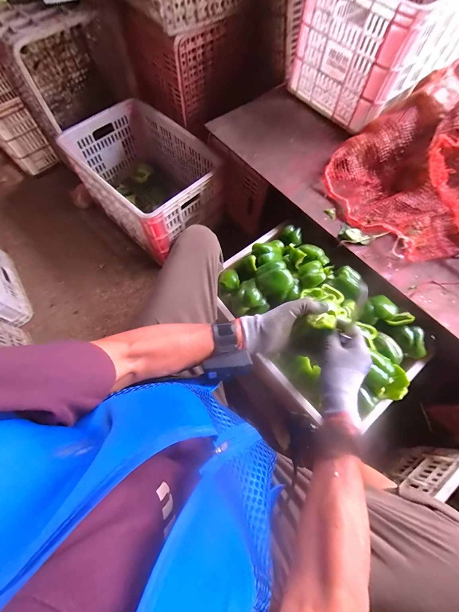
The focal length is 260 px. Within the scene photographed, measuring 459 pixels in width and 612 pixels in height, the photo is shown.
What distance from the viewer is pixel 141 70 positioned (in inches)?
43.46

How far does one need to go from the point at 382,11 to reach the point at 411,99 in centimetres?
21.2

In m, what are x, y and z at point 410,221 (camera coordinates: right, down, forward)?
(0.446, -0.208, 0.645)

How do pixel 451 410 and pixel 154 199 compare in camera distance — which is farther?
pixel 154 199

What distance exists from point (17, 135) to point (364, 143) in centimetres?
127.1

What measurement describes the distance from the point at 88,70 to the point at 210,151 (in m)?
0.65

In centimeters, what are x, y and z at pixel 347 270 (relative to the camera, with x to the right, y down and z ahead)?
(29.1, -8.6, 64.3)

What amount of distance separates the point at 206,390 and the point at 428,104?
2.987ft

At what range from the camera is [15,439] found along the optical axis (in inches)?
5.90

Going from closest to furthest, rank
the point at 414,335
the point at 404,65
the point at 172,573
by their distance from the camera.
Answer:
1. the point at 172,573
2. the point at 414,335
3. the point at 404,65

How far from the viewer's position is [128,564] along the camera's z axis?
14.9 centimetres

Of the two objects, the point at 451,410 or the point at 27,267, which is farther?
the point at 27,267

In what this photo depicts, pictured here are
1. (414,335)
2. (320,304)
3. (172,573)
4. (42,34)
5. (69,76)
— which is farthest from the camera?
(69,76)

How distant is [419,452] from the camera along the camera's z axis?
686mm

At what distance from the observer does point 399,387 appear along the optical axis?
0.57m

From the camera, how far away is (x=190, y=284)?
518 mm

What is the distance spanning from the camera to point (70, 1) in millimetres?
793

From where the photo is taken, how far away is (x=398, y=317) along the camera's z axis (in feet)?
2.00

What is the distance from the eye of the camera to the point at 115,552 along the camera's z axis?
0.15m

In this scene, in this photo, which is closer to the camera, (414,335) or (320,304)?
(320,304)

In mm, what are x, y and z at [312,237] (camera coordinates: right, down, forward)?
(320, -265, 1015)

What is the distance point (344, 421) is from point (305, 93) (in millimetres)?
1017

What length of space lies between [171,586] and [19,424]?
5.03 inches
